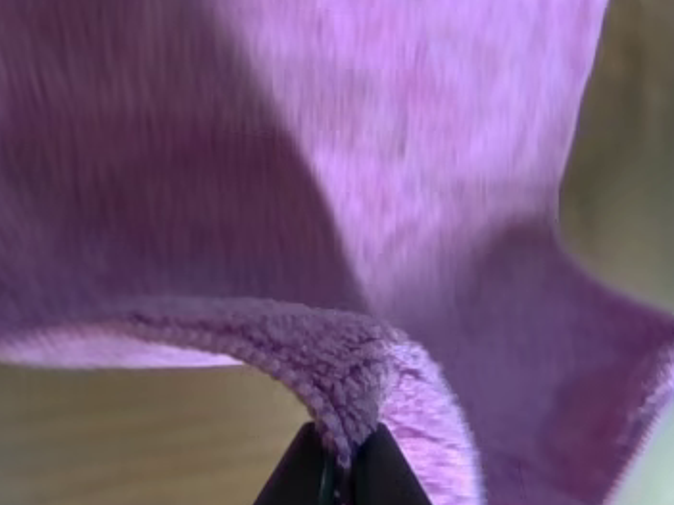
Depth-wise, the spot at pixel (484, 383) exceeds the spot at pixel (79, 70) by 10.9 centimetres.
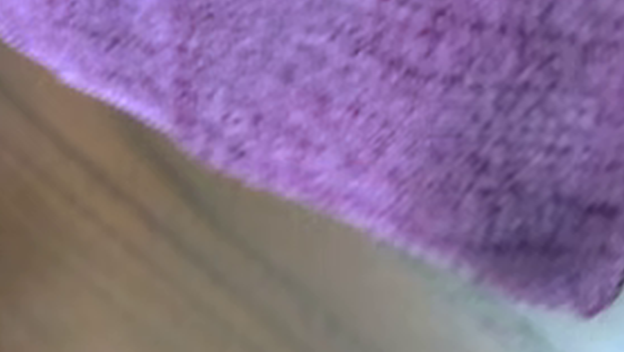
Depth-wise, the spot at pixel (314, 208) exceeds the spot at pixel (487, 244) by 3.1 centimetres.
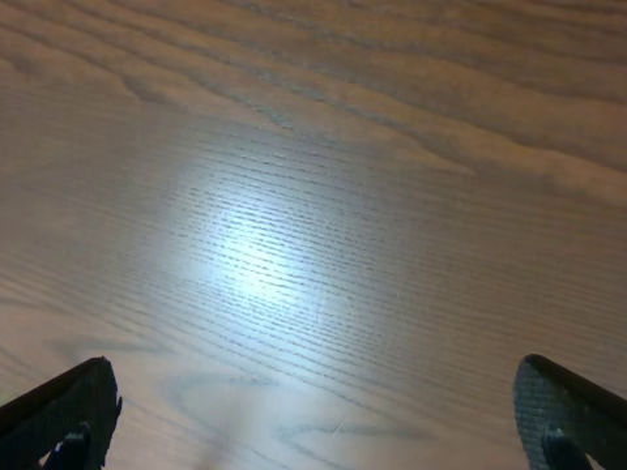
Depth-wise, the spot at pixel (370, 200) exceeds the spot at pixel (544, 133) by 3.4 centimetres.
